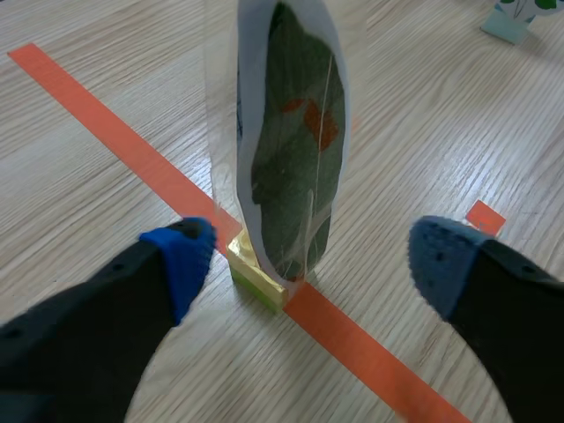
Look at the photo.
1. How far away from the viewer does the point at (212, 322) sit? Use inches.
7.0 in
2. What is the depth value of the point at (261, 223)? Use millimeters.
103 mm
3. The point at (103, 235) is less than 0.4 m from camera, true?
yes
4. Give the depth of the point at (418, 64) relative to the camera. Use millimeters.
278 mm
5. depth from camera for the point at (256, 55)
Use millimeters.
72 mm
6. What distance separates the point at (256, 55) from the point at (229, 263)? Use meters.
0.126 m
